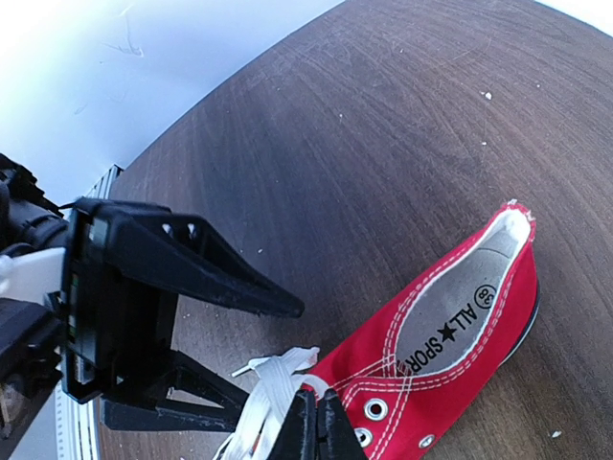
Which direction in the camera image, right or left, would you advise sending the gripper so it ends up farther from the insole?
left
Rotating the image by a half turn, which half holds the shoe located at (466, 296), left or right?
left
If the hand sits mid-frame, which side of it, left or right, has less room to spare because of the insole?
right
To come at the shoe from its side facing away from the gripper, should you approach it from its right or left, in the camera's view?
right
